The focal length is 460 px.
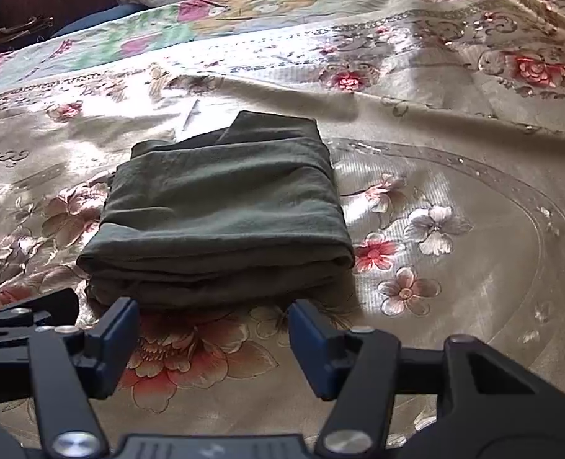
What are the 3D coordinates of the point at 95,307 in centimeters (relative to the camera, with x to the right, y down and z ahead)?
(-14.0, 6.1, 32.8)

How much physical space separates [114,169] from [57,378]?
463 millimetres

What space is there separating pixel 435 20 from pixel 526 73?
0.213 metres

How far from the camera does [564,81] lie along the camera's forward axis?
1.580 feet

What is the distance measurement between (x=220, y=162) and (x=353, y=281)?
160 millimetres

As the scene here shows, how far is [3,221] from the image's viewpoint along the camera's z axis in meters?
0.442

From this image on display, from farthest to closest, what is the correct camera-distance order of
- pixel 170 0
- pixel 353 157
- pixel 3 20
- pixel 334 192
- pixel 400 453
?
pixel 3 20, pixel 170 0, pixel 353 157, pixel 334 192, pixel 400 453

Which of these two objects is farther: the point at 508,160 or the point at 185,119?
the point at 185,119

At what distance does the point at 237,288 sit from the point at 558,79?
1.572 feet

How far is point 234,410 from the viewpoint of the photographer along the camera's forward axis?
254 millimetres

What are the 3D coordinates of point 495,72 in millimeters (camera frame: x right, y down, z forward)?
(290, -200, 544)

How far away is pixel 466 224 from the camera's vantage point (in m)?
0.337

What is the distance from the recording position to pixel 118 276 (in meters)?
0.306

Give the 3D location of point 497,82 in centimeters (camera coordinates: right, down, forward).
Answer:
(28.1, -18.0, 52.6)

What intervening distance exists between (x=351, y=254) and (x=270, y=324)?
70 mm

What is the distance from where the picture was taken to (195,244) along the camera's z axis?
0.303 metres

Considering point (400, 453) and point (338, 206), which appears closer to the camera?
point (400, 453)

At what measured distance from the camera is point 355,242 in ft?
1.148

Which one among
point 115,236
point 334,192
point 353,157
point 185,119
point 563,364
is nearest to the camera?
point 563,364

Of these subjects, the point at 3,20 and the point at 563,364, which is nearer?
the point at 563,364

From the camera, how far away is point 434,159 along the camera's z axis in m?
0.414

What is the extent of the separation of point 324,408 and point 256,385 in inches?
1.73

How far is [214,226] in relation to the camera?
1.117 feet
